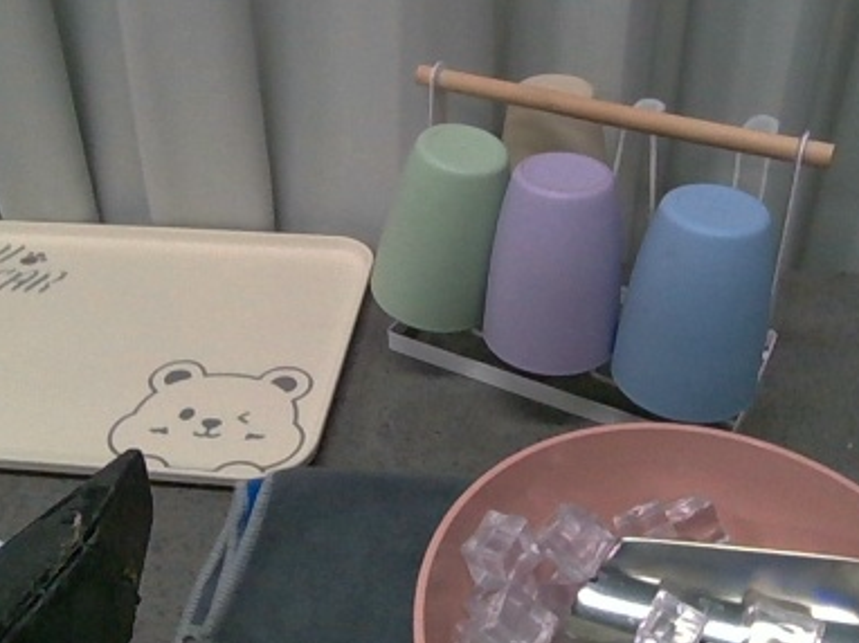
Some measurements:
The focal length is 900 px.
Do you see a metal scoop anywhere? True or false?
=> True.
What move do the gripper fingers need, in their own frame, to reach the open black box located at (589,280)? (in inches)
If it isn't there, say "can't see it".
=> can't see it
